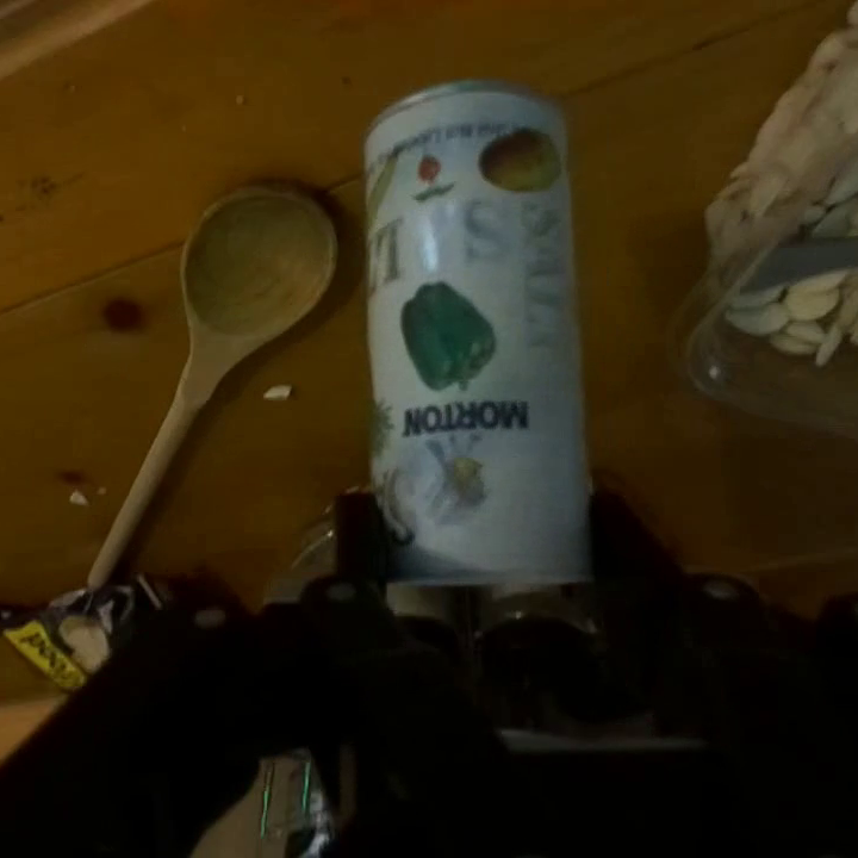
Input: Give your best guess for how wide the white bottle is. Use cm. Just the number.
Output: 3.7
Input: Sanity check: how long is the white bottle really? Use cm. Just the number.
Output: 8.7
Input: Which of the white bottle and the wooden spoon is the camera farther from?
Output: wooden spoon
